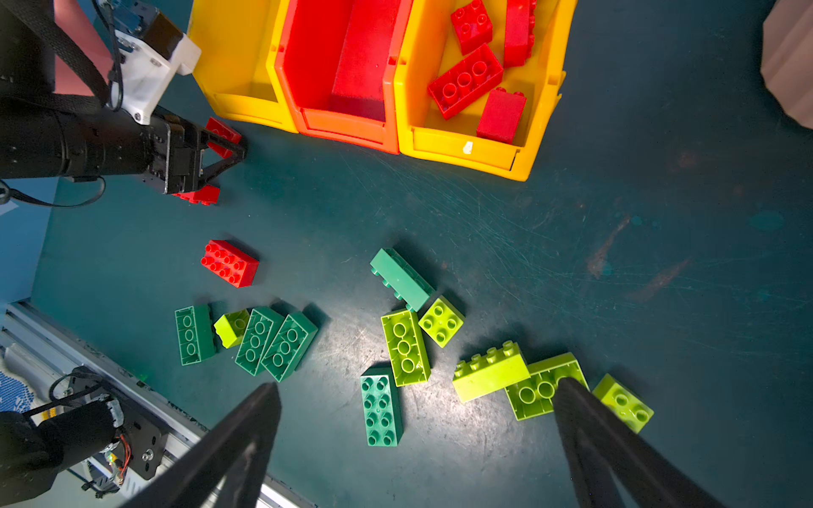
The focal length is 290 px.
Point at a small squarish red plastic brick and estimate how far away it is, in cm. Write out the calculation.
Position in the image: (224, 260)
Endpoints: (205, 248), (253, 278)
Span in pixels = sqrt((253 - 205)^2 + (278 - 248)^2) = 57 px
Actual span: about 6.7 cm
Distance = focal length * actual span / span in pixels = 290 * 6.7 / 57 = 34.1 cm
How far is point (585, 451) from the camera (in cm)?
8.2
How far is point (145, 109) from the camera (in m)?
0.244
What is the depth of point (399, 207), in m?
0.307
